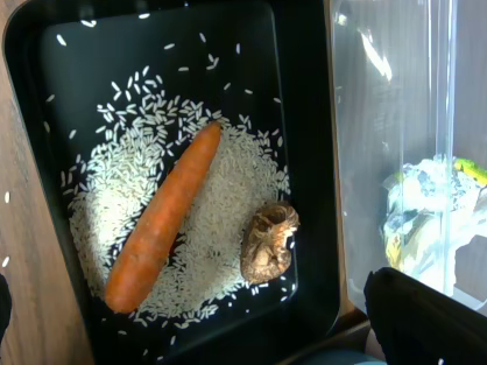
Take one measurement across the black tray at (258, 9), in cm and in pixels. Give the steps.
Physical span ~ 19.1 cm
Edges: (44, 189), (333, 160)
Apparent span = sqrt((333 - 44)**2 + (189 - 160)**2) = 290 px
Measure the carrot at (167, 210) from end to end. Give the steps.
Physical span ~ 13.4 cm
Edges: (115, 310), (213, 123)
Apparent span = sqrt((213 - 115)**2 + (310 - 123)**2) = 211 px
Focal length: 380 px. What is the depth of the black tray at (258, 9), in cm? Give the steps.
Distance = focal length * physical span / apparent span = 380 * 19.1 / 290 = 25.0 cm
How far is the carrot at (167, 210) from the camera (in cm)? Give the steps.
Distance = focal length * physical span / apparent span = 380 * 13.4 / 211 = 24.1 cm
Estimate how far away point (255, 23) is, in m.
0.259
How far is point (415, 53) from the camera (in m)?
0.322
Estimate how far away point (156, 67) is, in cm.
23.7
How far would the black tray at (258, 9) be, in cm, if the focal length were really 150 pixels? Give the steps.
Distance = focal length * physical span / apparent span = 150 * 19.1 / 290 = 9.9 cm
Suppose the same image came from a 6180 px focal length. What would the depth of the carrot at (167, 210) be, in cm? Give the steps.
Distance = focal length * physical span / apparent span = 6180 * 13.4 / 211 = 392.5 cm
